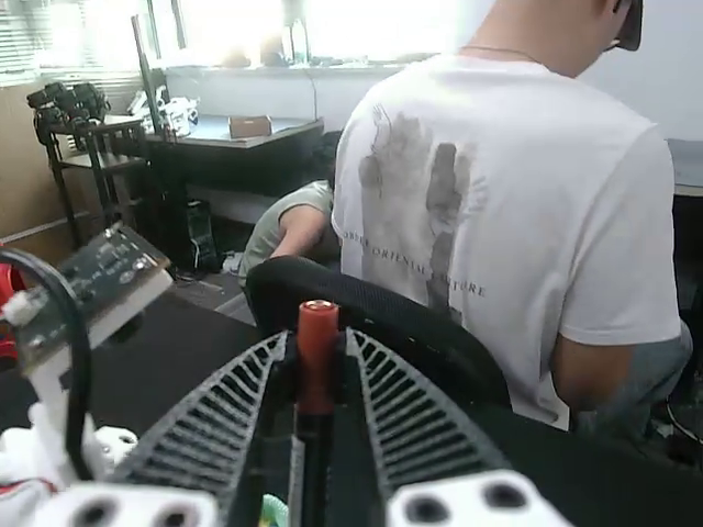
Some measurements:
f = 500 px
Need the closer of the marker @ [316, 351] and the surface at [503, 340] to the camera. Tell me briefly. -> For the marker @ [316, 351] versus the surface at [503, 340], closer to the camera is the marker @ [316, 351].
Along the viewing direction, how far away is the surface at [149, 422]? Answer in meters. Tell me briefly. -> The surface at [149, 422] lies at roughly 0.530 meters from the camera.
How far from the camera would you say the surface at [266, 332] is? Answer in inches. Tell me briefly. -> The distance between the lens and the surface at [266, 332] is 26.4 inches.
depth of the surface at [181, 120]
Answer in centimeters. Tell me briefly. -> The camera sees the surface at [181, 120] at a depth of 266.8 centimeters.
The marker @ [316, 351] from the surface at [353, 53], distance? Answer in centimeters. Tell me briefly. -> distance from the marker @ [316, 351] to the surface at [353, 53] is roughly 253.0 centimeters
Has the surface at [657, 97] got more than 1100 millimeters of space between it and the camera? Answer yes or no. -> yes
